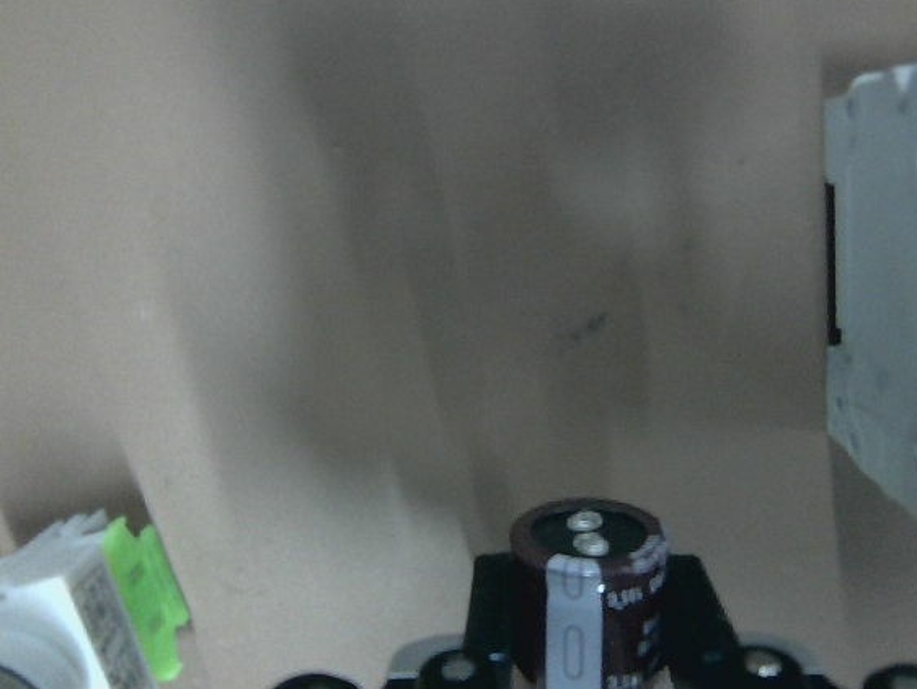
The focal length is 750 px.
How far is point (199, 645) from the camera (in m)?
0.173
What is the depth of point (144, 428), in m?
0.162
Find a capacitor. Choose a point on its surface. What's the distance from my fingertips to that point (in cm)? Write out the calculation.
Where the fingertips would meet: at (584, 602), depth ≈ 16.0 cm
Capacitor: at (589, 572), depth ≈ 12.6 cm
Forward = object depth - fingertip depth = 12.6 - 16.0 = -3.4 cm
Right of the fingertips ≈ -0.2 cm
Down from the fingertips ≈ -1.7 cm
Total distance = sqrt(forward^2 + right^2 + down^2) = sqrt((-3.4)^2 + (-0.2)^2 + (-1.7)^2) = 3.8 cm
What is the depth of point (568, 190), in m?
0.156
